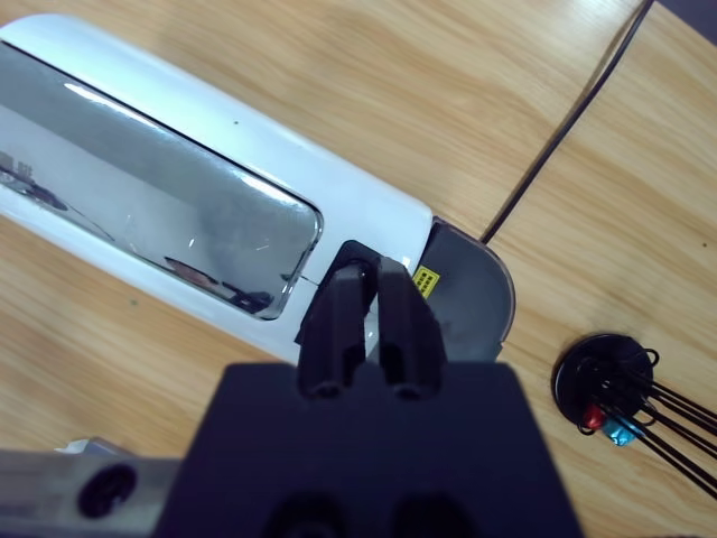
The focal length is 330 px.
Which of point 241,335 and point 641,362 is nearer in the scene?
point 241,335

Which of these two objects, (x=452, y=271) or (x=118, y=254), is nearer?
(x=118, y=254)

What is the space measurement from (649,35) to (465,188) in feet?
0.776

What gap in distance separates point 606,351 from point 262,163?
39.3 cm

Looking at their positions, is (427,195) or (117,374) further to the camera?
(117,374)

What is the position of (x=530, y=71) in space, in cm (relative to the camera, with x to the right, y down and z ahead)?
(16.0, -20.9, 32.4)

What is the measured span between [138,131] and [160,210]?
0.098 feet

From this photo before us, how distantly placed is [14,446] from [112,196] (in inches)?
18.54

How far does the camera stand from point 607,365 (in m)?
0.356

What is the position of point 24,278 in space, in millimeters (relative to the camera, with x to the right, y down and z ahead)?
(-370, -6, 348)

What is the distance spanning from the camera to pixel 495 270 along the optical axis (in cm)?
18.1

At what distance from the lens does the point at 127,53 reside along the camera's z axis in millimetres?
135

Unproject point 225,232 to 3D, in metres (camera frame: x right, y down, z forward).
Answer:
(-0.054, -0.020, 0.127)

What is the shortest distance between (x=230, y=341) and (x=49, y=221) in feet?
0.814

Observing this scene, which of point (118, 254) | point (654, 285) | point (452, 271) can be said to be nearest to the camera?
point (118, 254)

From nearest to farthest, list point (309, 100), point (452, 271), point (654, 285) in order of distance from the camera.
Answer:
point (452, 271) → point (309, 100) → point (654, 285)

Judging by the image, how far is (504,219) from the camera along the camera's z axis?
34.0 cm

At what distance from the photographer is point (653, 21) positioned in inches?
12.37

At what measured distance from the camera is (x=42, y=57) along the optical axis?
0.121 metres

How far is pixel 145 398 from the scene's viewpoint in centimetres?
37.0

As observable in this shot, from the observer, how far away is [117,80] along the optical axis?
126 millimetres

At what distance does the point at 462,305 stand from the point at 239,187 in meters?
0.126

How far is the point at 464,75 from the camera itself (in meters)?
0.325
